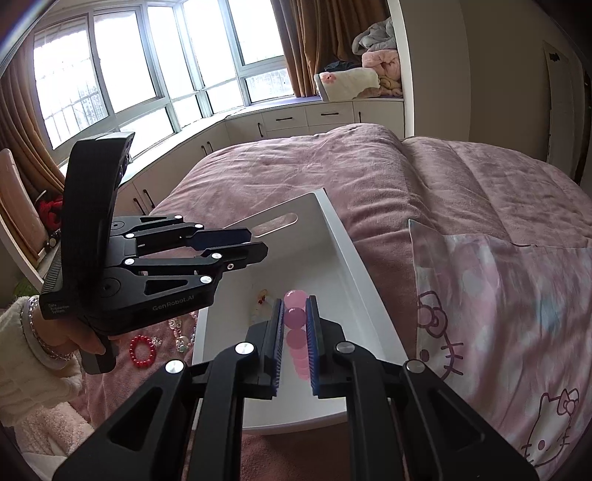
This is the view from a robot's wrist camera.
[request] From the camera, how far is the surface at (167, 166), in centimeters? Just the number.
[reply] 119.7
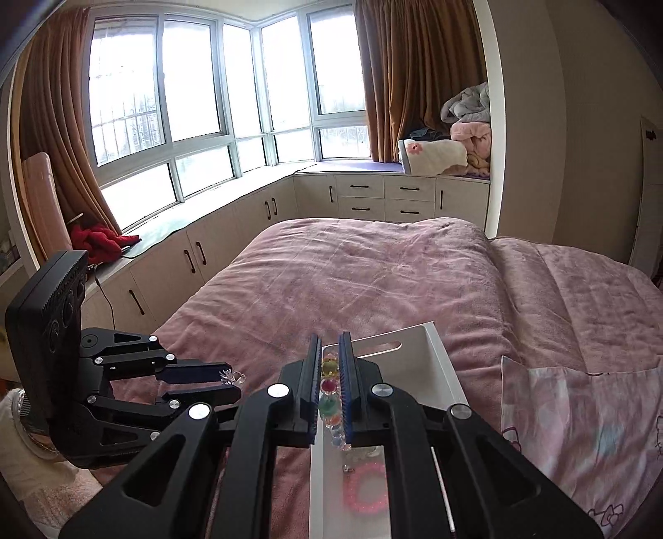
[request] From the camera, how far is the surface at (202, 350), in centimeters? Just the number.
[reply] 49.9
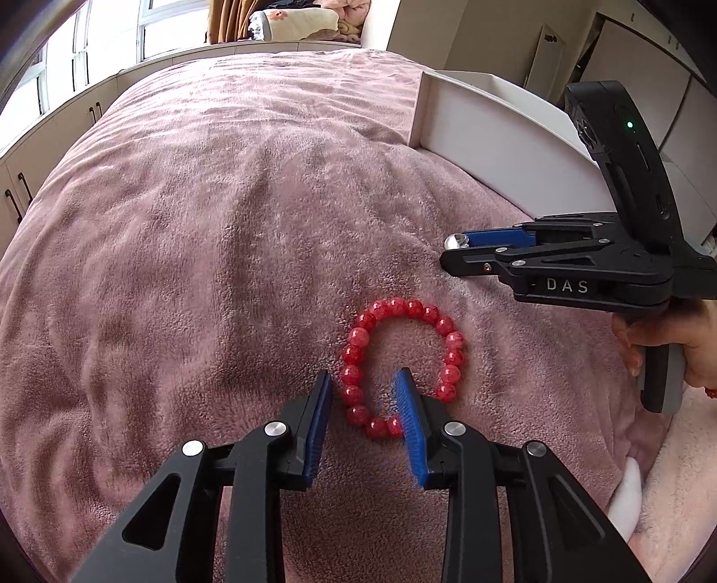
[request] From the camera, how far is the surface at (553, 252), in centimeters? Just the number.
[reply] 11.0
